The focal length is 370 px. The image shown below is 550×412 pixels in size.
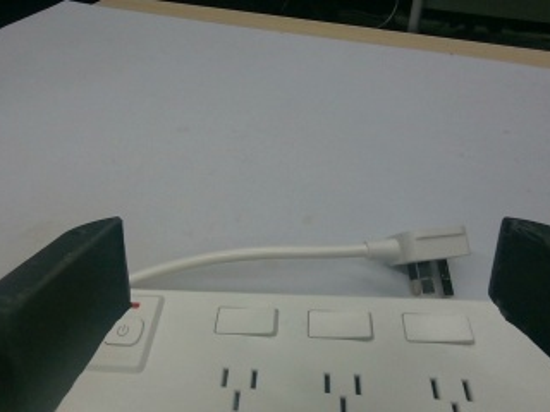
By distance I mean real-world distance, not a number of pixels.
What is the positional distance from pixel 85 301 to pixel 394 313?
0.478 feet

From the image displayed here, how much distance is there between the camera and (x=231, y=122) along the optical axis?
13.36 inches

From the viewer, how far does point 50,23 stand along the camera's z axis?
54.7 centimetres

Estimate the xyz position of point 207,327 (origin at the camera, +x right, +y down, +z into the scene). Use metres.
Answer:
(-0.032, 0.058, 0.178)

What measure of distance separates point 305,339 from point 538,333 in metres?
0.109

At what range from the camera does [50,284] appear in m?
0.063

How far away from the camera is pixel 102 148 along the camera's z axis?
323mm

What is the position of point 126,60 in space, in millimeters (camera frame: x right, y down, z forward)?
(-178, -174, 443)

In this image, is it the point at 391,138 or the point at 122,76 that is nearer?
the point at 391,138

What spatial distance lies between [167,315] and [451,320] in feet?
0.443

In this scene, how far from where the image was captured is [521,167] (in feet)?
0.914

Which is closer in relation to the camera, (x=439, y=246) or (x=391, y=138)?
(x=439, y=246)

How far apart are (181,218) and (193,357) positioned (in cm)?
11.3

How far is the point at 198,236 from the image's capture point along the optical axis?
0.816 ft

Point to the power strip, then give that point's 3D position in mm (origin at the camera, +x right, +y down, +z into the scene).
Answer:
[339, 352], at (29, 66, 167)

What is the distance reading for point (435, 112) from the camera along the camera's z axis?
333 millimetres

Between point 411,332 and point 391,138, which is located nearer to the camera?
point 411,332

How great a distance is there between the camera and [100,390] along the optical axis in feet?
0.528
